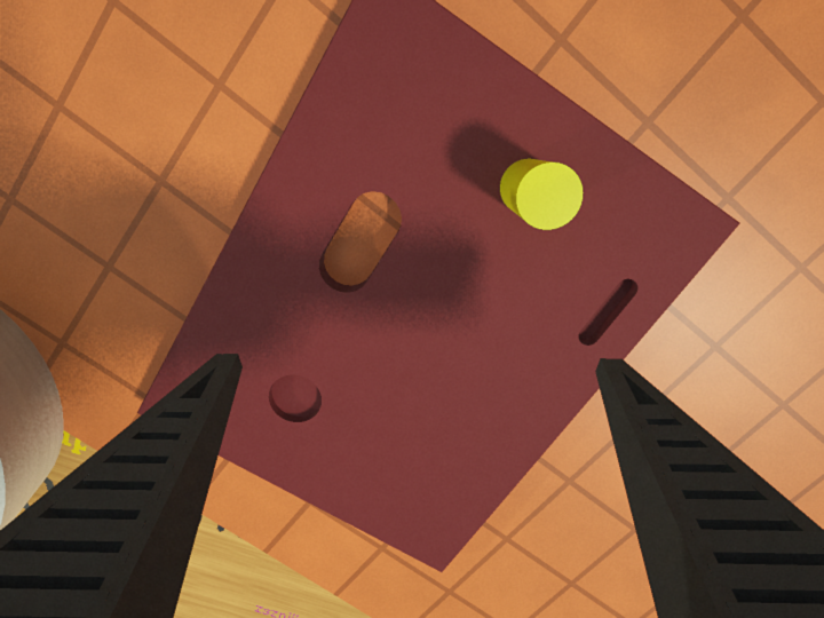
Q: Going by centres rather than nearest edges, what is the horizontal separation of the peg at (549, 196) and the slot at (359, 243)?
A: 5.4cm
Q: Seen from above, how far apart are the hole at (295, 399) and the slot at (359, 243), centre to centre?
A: 6.1cm
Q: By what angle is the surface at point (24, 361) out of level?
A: 80°
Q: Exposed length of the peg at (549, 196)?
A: 2.9cm
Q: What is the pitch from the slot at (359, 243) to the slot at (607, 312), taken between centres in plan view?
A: 8.3cm
